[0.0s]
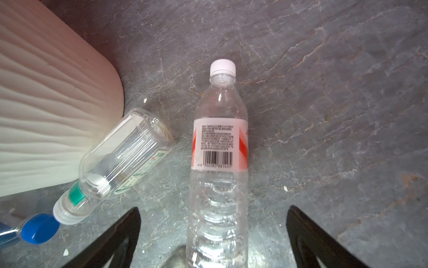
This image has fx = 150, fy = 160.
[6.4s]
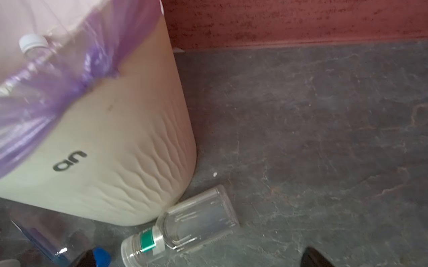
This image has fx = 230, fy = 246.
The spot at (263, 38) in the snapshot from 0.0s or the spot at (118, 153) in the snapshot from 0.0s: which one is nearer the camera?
The spot at (118, 153) in the snapshot from 0.0s.
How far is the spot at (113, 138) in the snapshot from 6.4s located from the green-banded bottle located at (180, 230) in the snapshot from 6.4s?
19.4 centimeters
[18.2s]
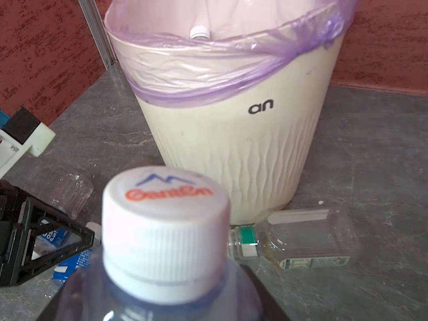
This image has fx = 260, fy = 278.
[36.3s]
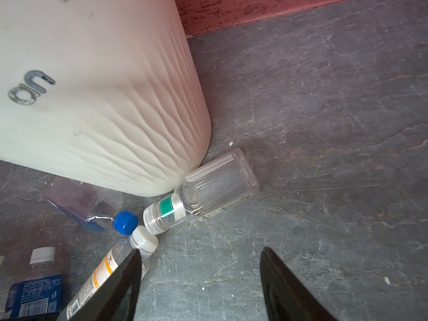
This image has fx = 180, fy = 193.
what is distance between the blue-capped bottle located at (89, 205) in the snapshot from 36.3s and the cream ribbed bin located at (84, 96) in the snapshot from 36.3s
~20.9 centimeters
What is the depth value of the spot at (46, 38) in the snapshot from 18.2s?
That's 62.1 centimeters.
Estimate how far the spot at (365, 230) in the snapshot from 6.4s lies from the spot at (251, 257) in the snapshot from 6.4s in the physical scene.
Around 15.4 centimeters, point to point.
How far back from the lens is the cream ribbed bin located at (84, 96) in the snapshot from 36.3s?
Somewhere near 10.8 centimeters.
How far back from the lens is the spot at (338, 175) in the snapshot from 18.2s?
Maybe 47.6 centimeters.
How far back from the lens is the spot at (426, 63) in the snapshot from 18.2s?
It's 55.1 centimeters away.
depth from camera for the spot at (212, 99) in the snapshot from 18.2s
Looks like 23.1 centimeters.
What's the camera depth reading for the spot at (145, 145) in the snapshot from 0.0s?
16.8 centimeters or so.
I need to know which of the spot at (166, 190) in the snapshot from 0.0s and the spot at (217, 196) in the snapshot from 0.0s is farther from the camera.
The spot at (166, 190) in the snapshot from 0.0s is the farther one.
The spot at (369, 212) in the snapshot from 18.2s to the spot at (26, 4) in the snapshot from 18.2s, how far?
~82.6 centimeters
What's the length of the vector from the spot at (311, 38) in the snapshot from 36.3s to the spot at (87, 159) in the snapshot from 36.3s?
The distance is about 40.7 centimeters.
